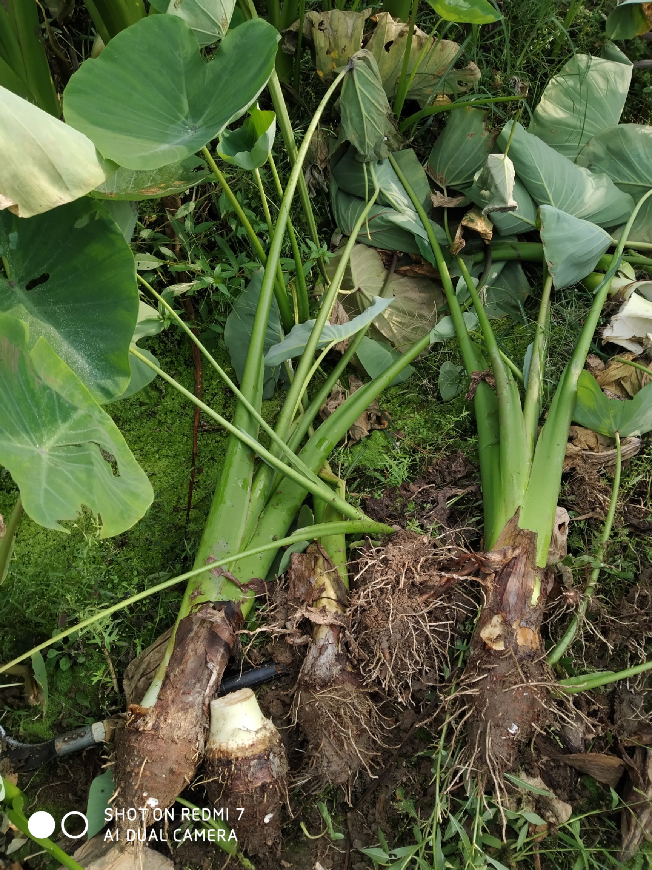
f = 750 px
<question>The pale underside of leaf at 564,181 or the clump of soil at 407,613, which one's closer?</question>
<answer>the clump of soil</answer>
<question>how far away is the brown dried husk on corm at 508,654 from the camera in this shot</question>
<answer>80.5 centimeters</answer>
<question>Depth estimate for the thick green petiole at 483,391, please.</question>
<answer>92.7 centimeters</answer>
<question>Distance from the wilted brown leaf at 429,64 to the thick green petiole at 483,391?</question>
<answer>47.3 centimeters</answer>
